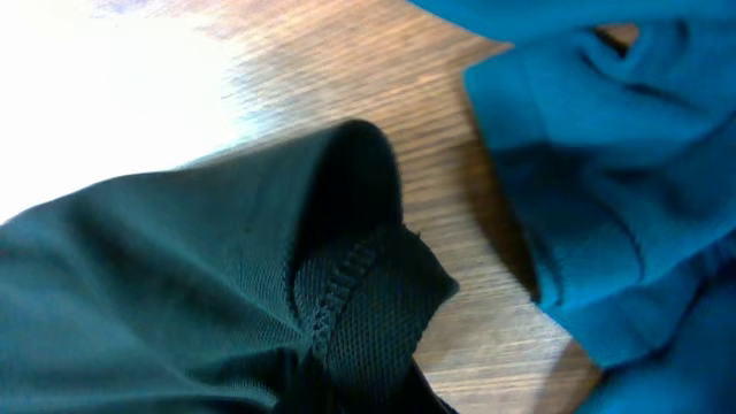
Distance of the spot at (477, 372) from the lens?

About 15.6 cm

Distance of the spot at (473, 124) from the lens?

About 13.2 cm

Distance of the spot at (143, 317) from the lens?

About 16.4 cm

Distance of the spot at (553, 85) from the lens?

About 11.1 cm

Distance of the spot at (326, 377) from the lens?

About 6.7 cm

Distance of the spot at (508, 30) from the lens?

About 11.1 cm

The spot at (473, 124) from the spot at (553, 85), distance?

About 2.9 cm

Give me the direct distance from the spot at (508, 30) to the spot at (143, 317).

About 18.3 cm

